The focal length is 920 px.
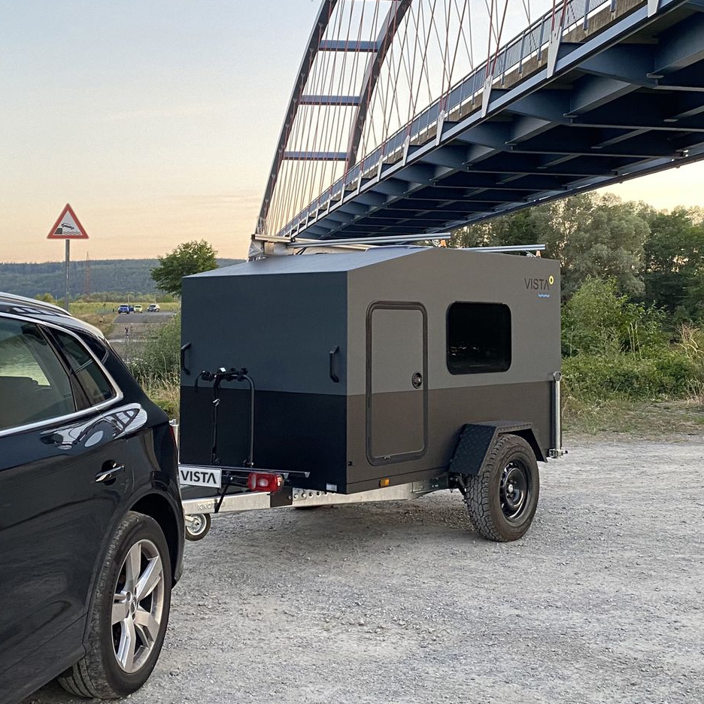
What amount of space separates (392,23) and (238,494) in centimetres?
3094

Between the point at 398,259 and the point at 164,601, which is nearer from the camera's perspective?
the point at 164,601

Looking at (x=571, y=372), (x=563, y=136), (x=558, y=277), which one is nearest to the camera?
(x=558, y=277)

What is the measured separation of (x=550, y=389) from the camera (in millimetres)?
7465

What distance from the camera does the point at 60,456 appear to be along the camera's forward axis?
10.8 feet

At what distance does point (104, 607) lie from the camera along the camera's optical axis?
3496 millimetres

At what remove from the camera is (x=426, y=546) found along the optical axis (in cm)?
647

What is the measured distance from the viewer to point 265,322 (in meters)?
6.23

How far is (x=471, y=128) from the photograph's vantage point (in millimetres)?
19232

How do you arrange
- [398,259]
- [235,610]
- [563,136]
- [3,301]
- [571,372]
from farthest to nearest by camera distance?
[563,136] → [571,372] → [398,259] → [235,610] → [3,301]

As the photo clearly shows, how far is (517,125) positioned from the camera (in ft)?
62.2

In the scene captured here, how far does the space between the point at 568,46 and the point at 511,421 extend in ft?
29.9

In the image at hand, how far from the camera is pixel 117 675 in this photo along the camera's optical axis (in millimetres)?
3620

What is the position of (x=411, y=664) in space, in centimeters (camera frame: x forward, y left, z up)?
(423, -28, -144)

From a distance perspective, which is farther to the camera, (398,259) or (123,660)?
(398,259)

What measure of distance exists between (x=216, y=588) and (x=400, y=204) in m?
26.1

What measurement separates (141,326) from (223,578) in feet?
48.9

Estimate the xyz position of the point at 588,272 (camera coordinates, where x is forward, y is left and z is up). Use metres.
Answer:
(43.13, -11.13, 3.74)

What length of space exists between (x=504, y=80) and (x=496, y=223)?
30555 millimetres

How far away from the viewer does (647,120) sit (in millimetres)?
16116

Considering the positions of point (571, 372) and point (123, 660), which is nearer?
point (123, 660)

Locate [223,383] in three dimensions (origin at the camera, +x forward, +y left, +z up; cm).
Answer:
(647, 90, -23)

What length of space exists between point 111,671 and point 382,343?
2.96 m
